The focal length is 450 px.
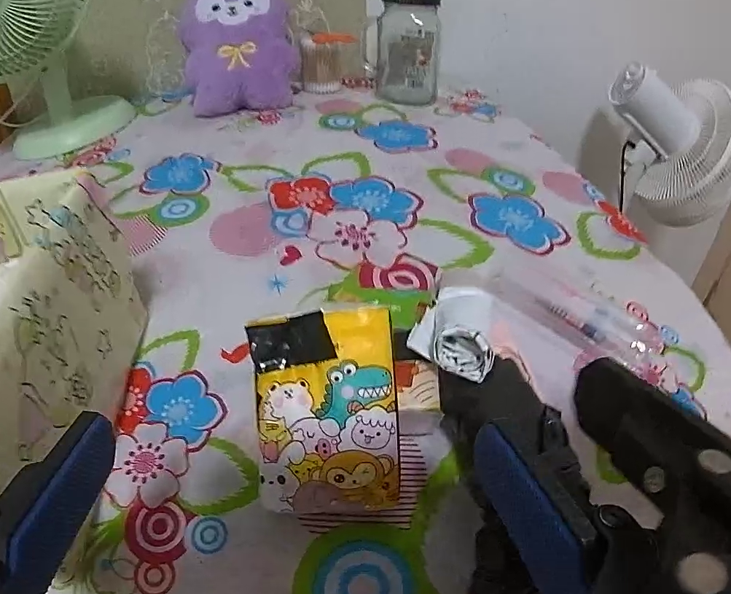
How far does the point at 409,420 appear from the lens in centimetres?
18.2

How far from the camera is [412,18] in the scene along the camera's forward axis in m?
0.446

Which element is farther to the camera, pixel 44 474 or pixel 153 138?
pixel 153 138

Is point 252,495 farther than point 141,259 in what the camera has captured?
No

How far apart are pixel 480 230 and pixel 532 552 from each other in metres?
0.260

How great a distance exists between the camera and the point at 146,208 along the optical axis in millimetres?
319

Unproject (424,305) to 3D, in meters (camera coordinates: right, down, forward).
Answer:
(0.029, 0.004, 0.218)

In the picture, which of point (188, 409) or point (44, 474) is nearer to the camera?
point (44, 474)

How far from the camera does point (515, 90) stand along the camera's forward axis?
0.679m

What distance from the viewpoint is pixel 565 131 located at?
0.749m

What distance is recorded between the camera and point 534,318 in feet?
0.809

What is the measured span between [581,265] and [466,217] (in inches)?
3.66

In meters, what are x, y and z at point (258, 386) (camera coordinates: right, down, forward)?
(-0.037, 0.032, 0.152)

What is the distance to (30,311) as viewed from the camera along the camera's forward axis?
0.367ft

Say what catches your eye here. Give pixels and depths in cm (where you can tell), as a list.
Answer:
- glass jar [408,49]
- flowered tablecloth [361,217]: 31.8 cm
- pale yellow fabric box [55,305]: 12.7 cm
- small orange-lidded pot [324,60]: 51.3 cm
- purple plush toy [240,42]: 43.9 cm
- rolled white cloth [463,342]: 18.3 cm

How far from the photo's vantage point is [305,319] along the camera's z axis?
0.153 m

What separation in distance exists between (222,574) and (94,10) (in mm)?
674

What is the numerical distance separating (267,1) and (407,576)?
1.874 ft
